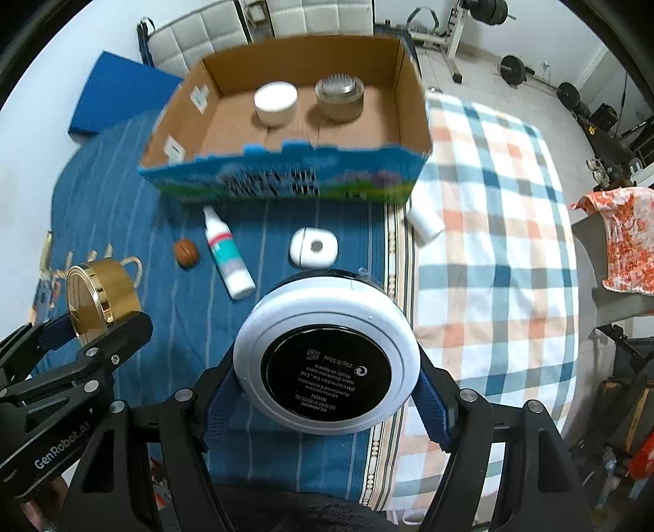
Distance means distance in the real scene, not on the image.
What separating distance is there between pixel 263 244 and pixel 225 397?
247 millimetres

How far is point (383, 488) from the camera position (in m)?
0.24

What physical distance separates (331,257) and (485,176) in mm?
258

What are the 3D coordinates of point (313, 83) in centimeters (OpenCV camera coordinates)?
(-2.1, -33.2, 34.0)

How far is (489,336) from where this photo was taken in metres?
0.26

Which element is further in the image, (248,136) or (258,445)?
(248,136)

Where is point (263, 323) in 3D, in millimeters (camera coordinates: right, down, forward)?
(-21, 16, 84)

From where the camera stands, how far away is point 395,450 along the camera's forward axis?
25.3cm

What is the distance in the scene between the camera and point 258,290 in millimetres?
299

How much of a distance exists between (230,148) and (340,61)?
22.7 centimetres

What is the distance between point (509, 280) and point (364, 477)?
0.32 meters

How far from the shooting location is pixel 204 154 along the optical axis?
33.6cm

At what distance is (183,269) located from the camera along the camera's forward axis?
1.021 ft

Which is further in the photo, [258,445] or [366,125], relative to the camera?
[366,125]

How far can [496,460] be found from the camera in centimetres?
23.0

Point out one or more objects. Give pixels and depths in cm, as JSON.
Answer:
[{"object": "open cardboard box", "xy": [413, 98], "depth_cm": 23.5}, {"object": "brownish jar", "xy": [339, 98], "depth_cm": 27.9}, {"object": "small white case", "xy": [314, 246], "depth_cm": 28.4}, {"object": "checked blanket", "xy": [491, 246], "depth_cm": 27.8}, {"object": "white jar", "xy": [275, 102], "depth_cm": 29.9}, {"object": "walnut", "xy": [186, 254], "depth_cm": 29.7}]

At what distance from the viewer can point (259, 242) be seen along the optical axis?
308mm

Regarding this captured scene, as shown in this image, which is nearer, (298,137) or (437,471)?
(437,471)
